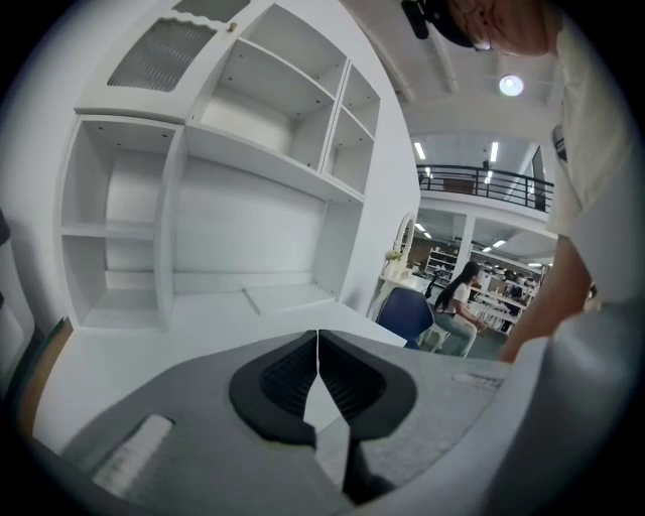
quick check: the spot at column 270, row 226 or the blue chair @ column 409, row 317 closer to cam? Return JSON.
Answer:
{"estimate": "spot at column 270, row 226"}
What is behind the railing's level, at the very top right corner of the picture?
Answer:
It is part of a person wearing something dark on their head, leaning into view.
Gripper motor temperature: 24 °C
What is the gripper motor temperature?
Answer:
24 °C
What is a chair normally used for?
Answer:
A chair is normally used for sitting on.
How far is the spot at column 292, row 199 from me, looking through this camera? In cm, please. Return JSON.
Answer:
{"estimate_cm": 69.9}
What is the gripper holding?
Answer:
The gripper isn't holding anything; its jaws are empty.
